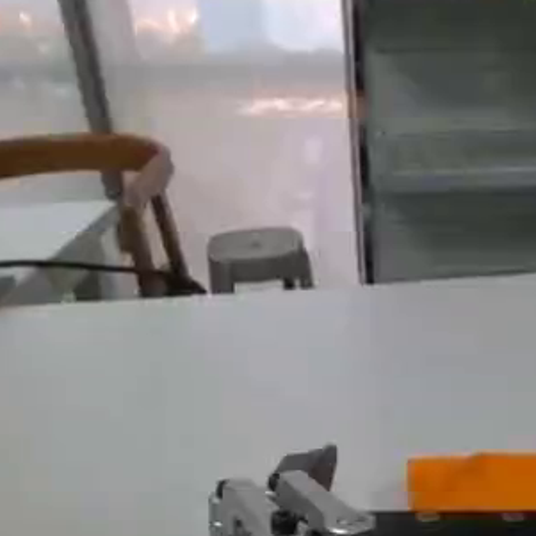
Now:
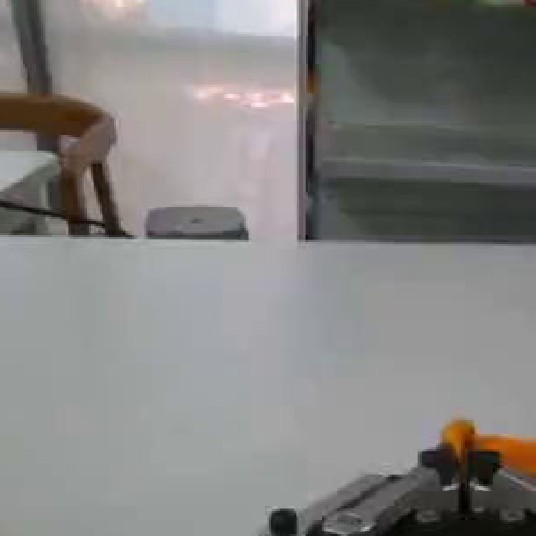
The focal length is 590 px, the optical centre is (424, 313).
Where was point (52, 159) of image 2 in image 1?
[111, 206]
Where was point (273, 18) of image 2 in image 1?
[318, 27]
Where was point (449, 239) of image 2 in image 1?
[511, 242]
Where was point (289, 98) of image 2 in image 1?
[340, 110]
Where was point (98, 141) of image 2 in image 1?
[157, 174]
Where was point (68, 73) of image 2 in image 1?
[125, 108]
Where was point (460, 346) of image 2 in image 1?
out of view
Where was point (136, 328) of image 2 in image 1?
[190, 415]
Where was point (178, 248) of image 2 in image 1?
[233, 305]
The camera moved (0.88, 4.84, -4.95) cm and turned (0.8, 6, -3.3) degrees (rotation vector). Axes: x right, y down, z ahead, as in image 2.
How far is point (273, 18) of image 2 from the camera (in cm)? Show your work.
Same point in image 1: (318, 27)
Lens distortion: small
Without the rotation = (318, 27) rotated by (-0.8, -6, 3.3) degrees = (271, 23)
Disparity in y = 23 - 18 = 5 px, too small to triangulate
Estimated depth ≈ 157.2 cm
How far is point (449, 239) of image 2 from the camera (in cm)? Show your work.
Same point in image 1: (511, 242)
Lens distortion: small
Without the rotation = (511, 242) rotated by (-0.8, -6, 3.3) degrees = (452, 254)
Disparity in y = 254 - 239 = 15 px
Pixels from centre = 254 - 313 = -59 px
Depth = (focal length · move down - pixels from centre · move ahead) / disparity = (590 · 4.84 - (-59) · (-4.95)) / 15 = (2855.6 - 292.05) / 15 = 2563.55 / 15 = 170.9 cm
